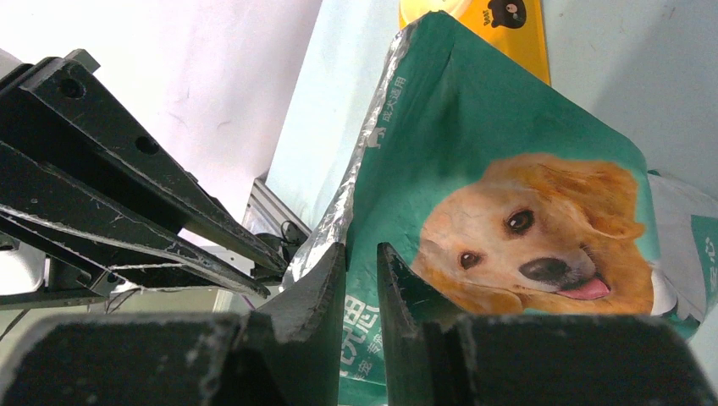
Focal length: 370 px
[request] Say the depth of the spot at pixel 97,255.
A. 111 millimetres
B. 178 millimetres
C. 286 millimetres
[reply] B
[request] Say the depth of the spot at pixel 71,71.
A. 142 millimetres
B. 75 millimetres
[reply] A
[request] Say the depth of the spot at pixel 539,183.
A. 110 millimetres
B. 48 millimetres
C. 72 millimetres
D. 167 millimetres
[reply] D
